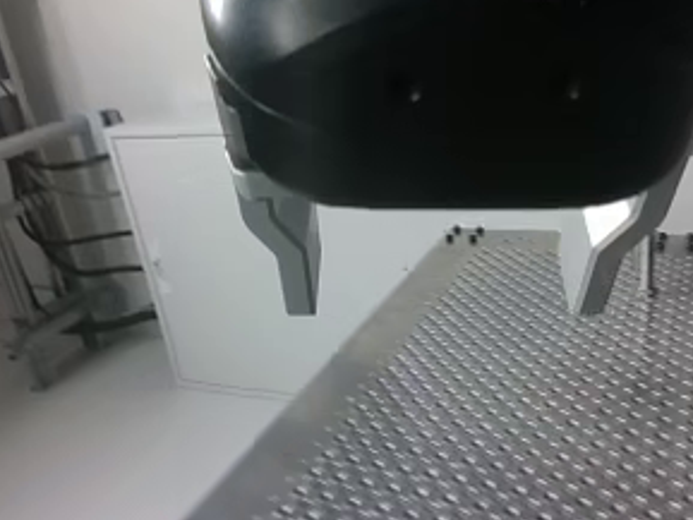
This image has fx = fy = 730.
How far is the point at column 485, row 348 from where the picture was taken?
2.1 feet

I want to know how far the point at column 200, row 303 is from the camera.
6.0 feet

Do you think the point at column 502, row 355 or the point at column 53, row 149 is closer to the camera?
the point at column 502, row 355

